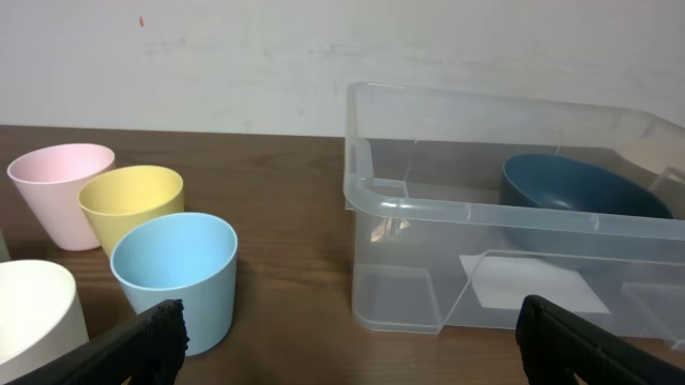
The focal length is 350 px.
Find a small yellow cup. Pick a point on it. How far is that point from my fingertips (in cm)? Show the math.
Where the fingertips would meet: at (341, 316), depth ≈ 9.5 cm
Small yellow cup: at (134, 194), depth ≈ 31.4 cm
Ahead = object depth - fingertip depth = 31.4 - 9.5 = 21.9 cm
Right of the fingertips ≈ -19.1 cm
Down from the fingertips ≈ -3.3 cm
Straight-line distance = sqrt(ahead^2 + right^2 + down^2) = sqrt(21.9^2 + (-19.1)^2 + (-3.3)^2) = 29.2 cm
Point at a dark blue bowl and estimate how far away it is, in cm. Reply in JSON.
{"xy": [554, 182], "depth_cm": 43.0}
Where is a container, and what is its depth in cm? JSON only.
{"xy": [457, 252], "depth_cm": 22.1}
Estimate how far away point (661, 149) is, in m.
0.378
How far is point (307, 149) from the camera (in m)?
0.565
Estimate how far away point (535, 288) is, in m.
0.247
